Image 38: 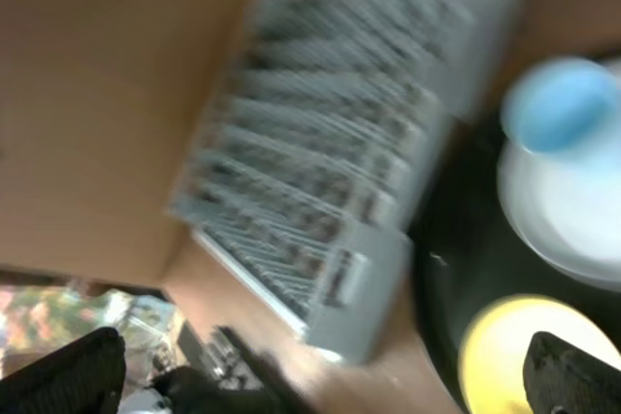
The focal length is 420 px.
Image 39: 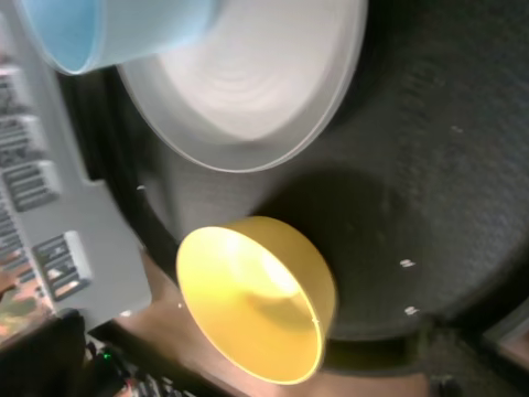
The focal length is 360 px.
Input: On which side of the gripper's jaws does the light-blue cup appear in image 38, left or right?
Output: Right
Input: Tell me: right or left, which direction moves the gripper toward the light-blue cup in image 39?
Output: Left
